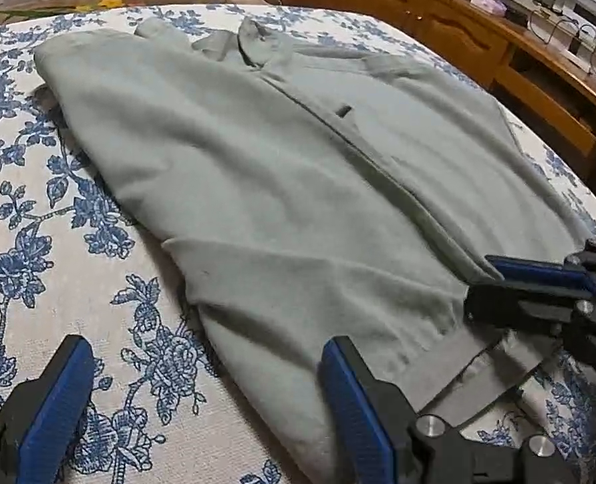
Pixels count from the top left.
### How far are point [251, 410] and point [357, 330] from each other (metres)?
about 0.042 metres

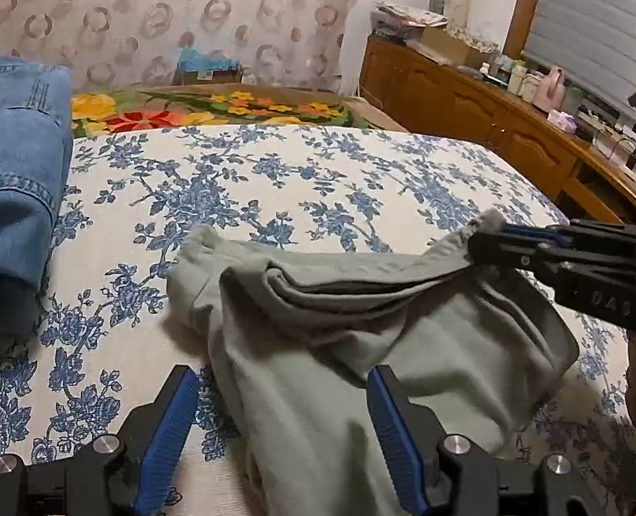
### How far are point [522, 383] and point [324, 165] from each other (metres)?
about 0.241 metres

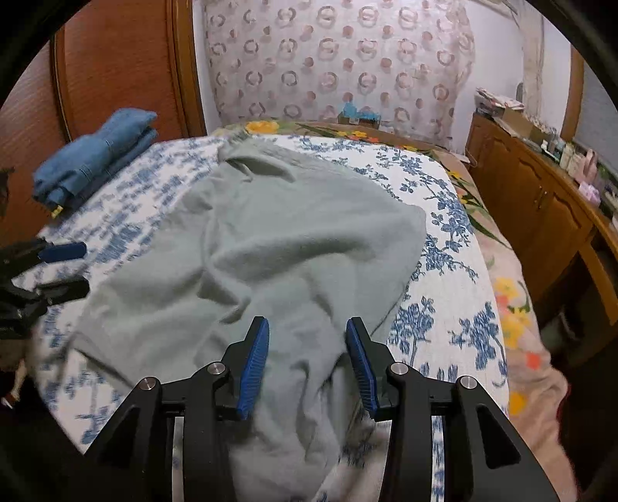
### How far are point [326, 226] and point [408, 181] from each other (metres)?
about 0.150 metres

